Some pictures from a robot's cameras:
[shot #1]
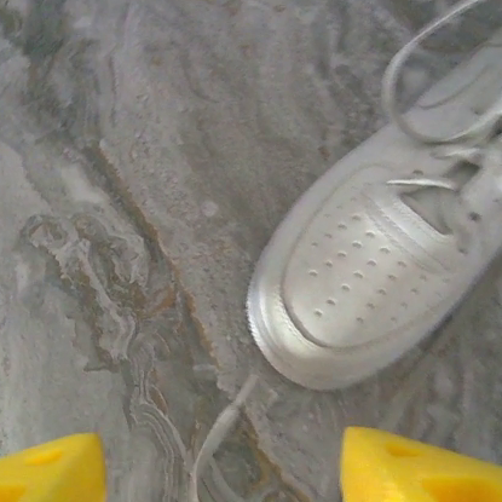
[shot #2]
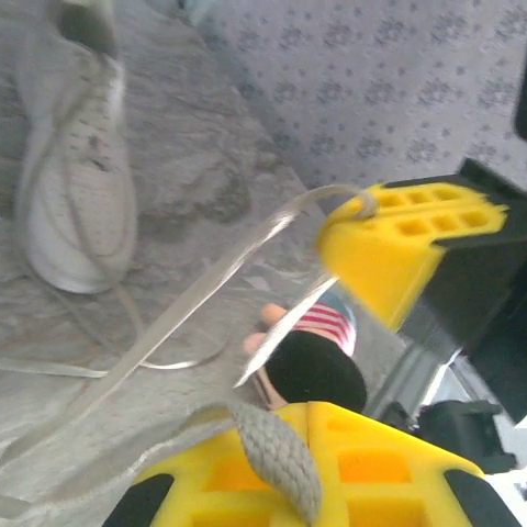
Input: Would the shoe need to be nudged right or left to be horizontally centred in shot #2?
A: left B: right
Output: B
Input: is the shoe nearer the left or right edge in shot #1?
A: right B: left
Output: A
